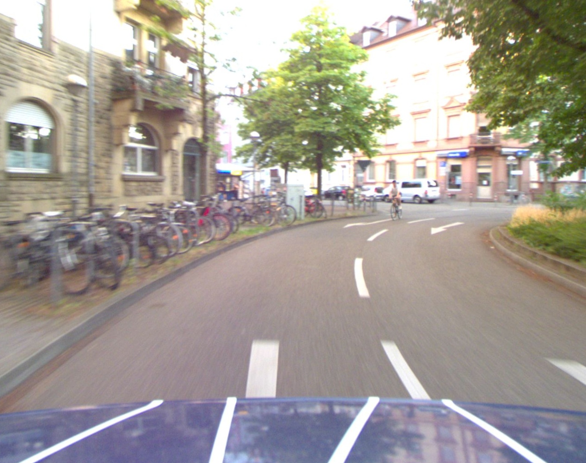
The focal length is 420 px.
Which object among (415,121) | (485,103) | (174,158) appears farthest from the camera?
(415,121)

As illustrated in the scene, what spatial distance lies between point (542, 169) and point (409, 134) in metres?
11.5

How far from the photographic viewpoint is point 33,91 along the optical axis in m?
10.1

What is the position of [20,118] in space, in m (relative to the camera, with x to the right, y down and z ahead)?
(-7.25, -2.95, 9.96)

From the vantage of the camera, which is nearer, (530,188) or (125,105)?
(125,105)

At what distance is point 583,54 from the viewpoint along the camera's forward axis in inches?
361

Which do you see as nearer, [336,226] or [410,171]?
[336,226]

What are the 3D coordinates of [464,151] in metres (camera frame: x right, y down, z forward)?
(13.79, -6.71, 36.50)

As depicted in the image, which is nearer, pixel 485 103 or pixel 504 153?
pixel 485 103

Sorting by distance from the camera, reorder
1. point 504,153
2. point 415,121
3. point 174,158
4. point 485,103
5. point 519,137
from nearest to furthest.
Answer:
1. point 485,103
2. point 174,158
3. point 519,137
4. point 504,153
5. point 415,121

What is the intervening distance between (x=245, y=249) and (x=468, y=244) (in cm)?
629

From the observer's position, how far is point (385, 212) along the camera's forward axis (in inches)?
957

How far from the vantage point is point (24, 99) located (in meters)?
9.79

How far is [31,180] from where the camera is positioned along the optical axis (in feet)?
33.3

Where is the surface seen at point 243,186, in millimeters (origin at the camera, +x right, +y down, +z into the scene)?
(-4414, -3858, 35466)

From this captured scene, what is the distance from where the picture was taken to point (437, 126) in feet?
128

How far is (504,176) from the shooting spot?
36.2 metres

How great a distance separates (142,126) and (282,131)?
983 centimetres

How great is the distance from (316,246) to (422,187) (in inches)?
1017

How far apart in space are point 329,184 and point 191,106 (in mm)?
33996

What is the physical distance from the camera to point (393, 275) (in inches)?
318

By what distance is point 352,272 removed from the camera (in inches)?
320

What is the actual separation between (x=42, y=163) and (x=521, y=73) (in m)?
12.2
